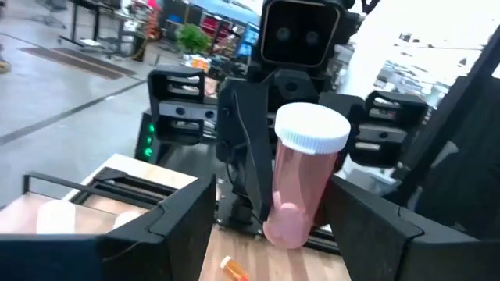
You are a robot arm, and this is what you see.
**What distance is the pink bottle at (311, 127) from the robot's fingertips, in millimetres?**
Around 34 mm.

